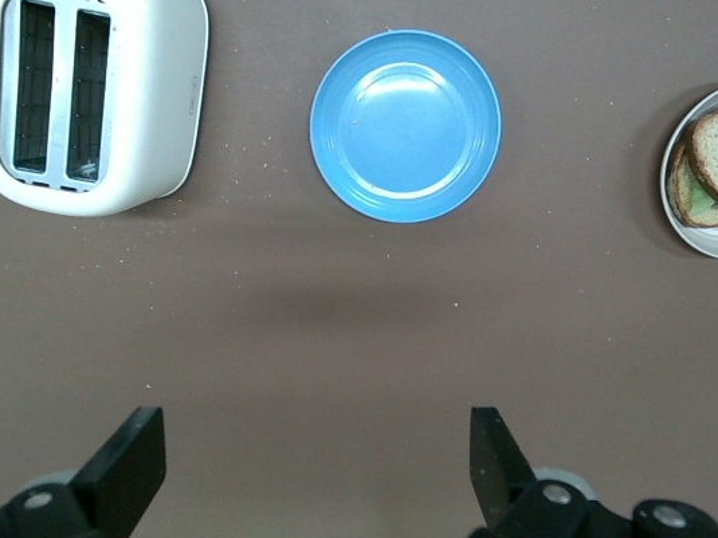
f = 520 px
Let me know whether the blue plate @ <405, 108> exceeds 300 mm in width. No
